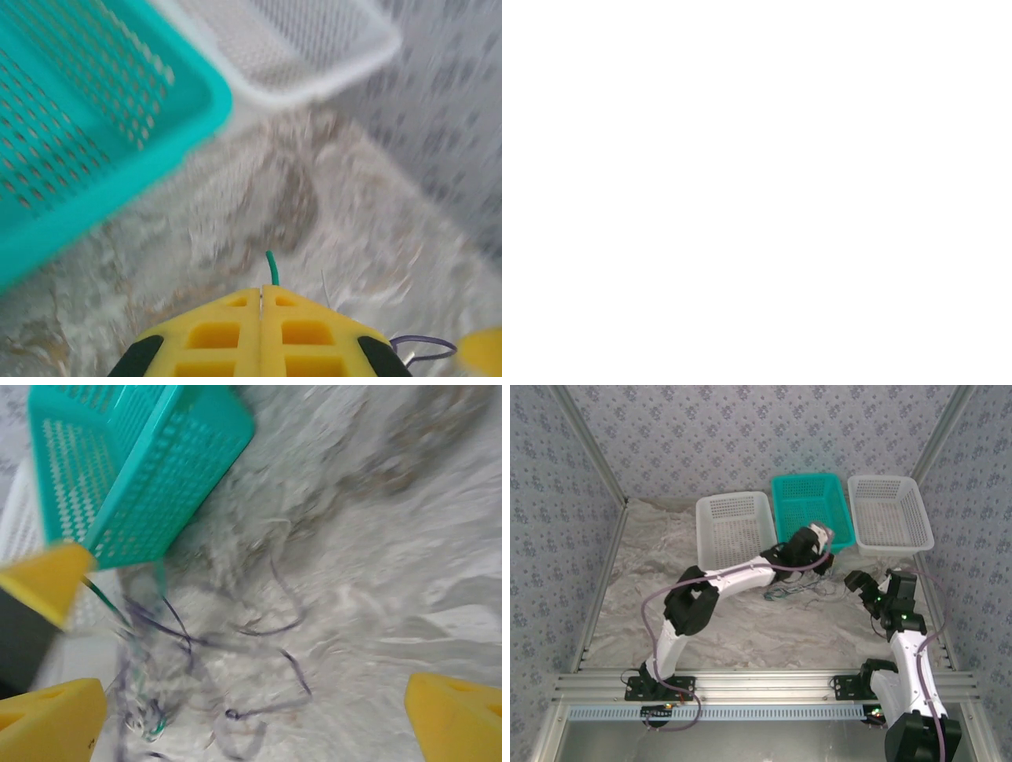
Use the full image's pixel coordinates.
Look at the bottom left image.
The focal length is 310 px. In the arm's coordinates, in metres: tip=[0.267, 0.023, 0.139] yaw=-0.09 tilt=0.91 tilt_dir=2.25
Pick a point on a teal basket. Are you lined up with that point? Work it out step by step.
Teal basket: pixel (133, 472)
Spot straight below the gripper: (393, 654)
Error right in the image ≈ -0.121 m
Error up in the image ≈ 0.122 m
Image right, in the arm's axes = (cos(yaw), sin(yaw)) = (cos(-0.09), sin(-0.09)) = (0.996, -0.090)
Image up, in the arm's axes = (-sin(yaw), cos(yaw)) = (0.090, 0.996)
Move = error right · image right + error up · image up = -0.121 · (0.996, -0.090) + 0.122 · (0.090, 0.996) = (-0.110, 0.132) m
Goal = tip + move = (0.267, 0.023) + (-0.110, 0.132) = (0.157, 0.155) m
Length of the move = √((-0.110)² + 0.132²) = 0.172 m
Lined up (within 0.02 m)? 0.172 ≥ 0.02, so no
